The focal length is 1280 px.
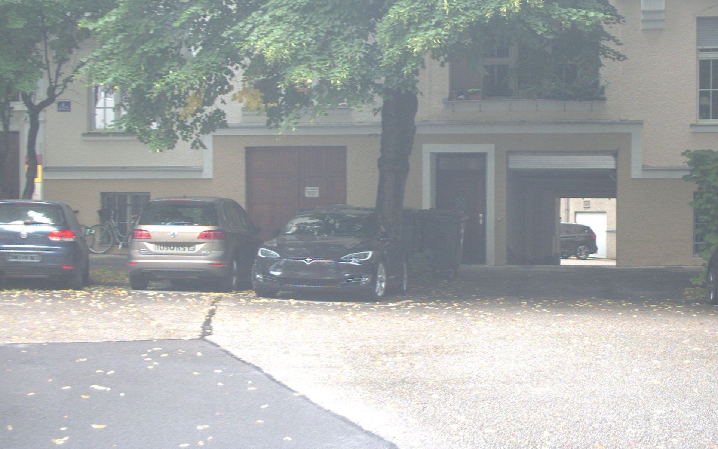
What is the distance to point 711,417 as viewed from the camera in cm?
881

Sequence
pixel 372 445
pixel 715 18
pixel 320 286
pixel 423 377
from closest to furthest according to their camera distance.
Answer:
pixel 372 445
pixel 423 377
pixel 320 286
pixel 715 18

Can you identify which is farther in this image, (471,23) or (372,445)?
(471,23)

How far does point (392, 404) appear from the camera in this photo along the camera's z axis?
30.3 feet

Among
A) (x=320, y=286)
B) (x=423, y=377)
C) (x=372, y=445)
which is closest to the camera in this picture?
(x=372, y=445)

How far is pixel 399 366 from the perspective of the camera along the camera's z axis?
11167mm

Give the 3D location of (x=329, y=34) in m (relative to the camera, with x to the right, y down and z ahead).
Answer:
(-0.39, -2.60, 18.11)

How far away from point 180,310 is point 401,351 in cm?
481

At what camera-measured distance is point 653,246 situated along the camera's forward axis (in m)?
28.5

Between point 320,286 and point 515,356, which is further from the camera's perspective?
point 320,286

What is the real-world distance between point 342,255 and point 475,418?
10085 millimetres

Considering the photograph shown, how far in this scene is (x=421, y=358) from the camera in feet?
39.0

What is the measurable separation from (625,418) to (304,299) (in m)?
11.0

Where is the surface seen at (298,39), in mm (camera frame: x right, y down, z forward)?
(-796, -2477, 17750)

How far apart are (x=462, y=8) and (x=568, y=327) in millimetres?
4267

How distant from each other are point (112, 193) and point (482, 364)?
21.0 metres

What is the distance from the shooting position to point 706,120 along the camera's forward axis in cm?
2833

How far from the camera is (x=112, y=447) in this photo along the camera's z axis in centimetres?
770

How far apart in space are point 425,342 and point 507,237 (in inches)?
634

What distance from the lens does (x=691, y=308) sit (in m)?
19.0

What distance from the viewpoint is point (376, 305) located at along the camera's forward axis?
59.8ft

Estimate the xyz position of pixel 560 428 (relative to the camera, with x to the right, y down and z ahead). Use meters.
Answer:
(1.32, 1.35, 8.34)

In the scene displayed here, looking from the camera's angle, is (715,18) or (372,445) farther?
(715,18)
